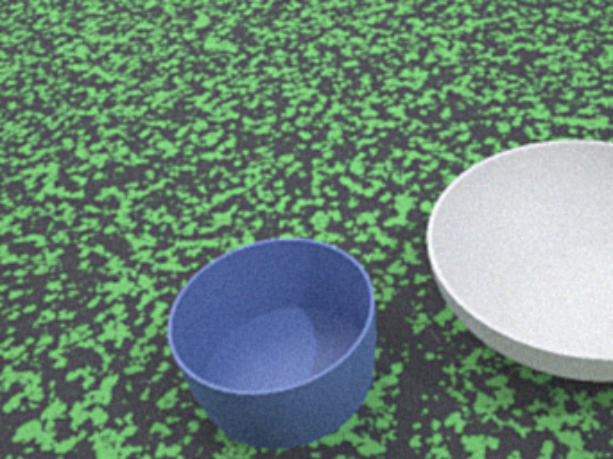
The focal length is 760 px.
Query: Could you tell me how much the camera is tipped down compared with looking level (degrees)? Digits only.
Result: 40
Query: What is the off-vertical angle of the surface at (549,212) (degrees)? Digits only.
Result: 53
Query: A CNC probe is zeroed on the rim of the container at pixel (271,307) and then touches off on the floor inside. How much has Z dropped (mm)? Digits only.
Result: 45
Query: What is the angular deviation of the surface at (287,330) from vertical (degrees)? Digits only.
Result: 90
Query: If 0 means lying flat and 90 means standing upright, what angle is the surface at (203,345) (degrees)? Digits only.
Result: 81
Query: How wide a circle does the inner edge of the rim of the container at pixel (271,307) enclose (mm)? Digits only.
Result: 93
